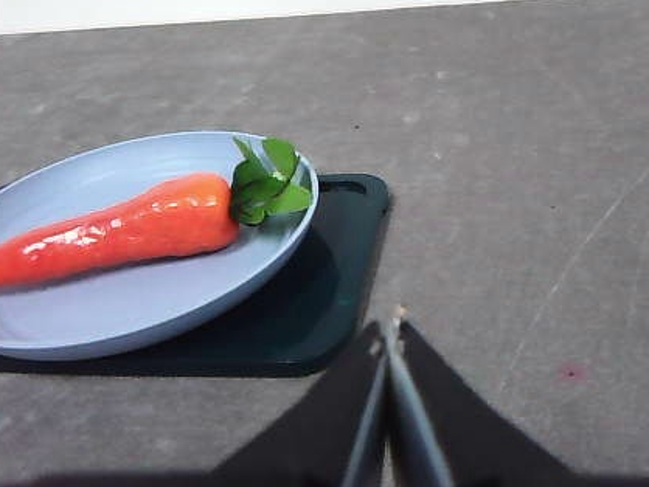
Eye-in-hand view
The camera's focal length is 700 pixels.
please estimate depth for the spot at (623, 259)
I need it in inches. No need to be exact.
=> Close to 13 in.
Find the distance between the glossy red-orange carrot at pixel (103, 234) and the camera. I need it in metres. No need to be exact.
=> Close to 0.36 m.
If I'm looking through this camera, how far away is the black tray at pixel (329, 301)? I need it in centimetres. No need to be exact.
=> Its depth is about 34 cm.
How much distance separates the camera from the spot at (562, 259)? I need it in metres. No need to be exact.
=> Approximately 0.34 m.
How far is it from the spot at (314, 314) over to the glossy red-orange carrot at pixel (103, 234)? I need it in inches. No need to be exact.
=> Just about 5 in.
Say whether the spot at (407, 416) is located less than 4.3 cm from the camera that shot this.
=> no
